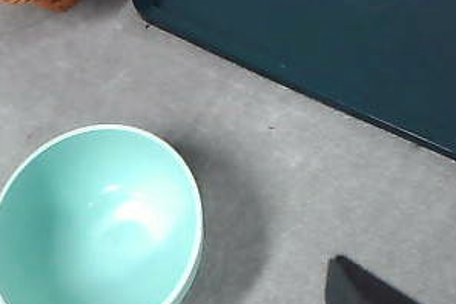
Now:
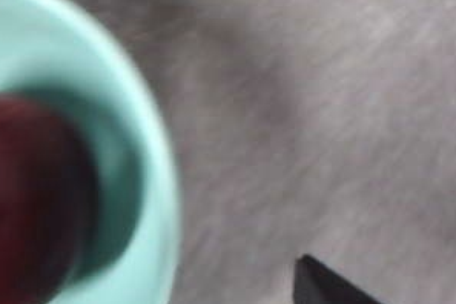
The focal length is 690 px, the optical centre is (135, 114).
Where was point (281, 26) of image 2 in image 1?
[249, 162]
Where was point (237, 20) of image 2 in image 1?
[228, 160]
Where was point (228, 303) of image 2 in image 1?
[226, 296]
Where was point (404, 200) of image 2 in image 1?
[310, 238]
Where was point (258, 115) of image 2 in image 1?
[239, 203]
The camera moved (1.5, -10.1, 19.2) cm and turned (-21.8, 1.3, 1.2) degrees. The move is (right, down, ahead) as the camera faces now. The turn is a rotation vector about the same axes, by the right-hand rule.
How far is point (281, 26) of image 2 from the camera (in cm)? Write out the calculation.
Match in image 1: (249, 162)
Lens distortion: small
Corrected for the turn = (249, 162) rotated by (21.8, -1.3, -1.2) degrees = (236, -110)
Disparity in y = -110 − 26 = -136 px
Pixels from centre = -110 − 114 = -224 px
Depth = (focal length × move down − pixels from centre × move ahead) / disparity = (690 × (-10.1) − (-224) × 19.2) / (-136) = (-6969 − (-4300.8)) / (-136) = -2668.2 / (-136) = 19.6 cm
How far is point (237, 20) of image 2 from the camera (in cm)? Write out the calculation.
Match in image 1: (228, 160)
Lens distortion: small
Corrected for the turn = (228, 160) rotated by (21.8, -1.3, -1.2) degrees = (214, -112)
Disparity in y = -112 − 20 = -132 px
Pixels from centre = -112 − 114 = -226 px
Depth = (focal length × move down − pixels from centre × move ahead) / disparity = (690 × (-10.1) − (-226) × 19.2) / (-132) = (-6969 − (-4339.2)) / (-132) = -2629.8 / (-132) = 19.9 cm
